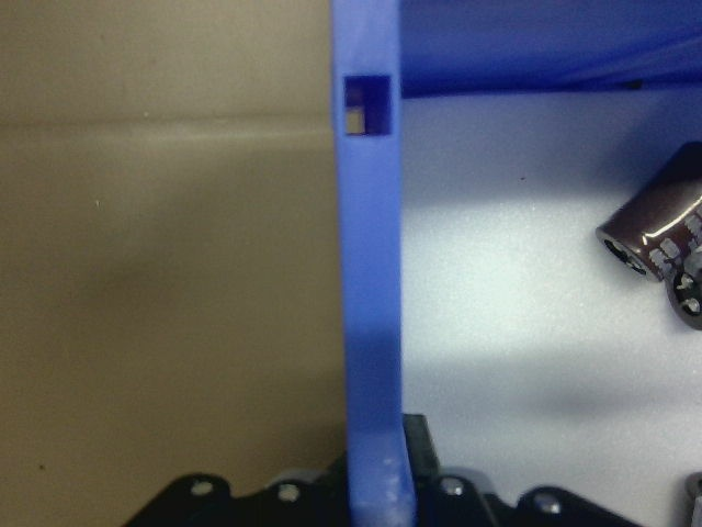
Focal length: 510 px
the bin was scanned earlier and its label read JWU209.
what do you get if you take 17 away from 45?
taking 17 away from 45 leaves 28.
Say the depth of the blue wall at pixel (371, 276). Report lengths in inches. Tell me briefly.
The blue wall at pixel (371, 276) sits about 3.7 inches away.
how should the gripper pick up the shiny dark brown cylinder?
grip it gently around its curved sides and avoid pressing on its end.
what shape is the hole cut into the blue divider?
square
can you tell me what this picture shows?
it's a view down over a blue divider with an empty tan area on the left and a pale bin floor on the right, where a few cylindrical parts sit near the edge, with black gripper parts at the bottom.
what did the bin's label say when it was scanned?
it said JWU209
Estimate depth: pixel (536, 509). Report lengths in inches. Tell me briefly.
It's 4.1 inches away.
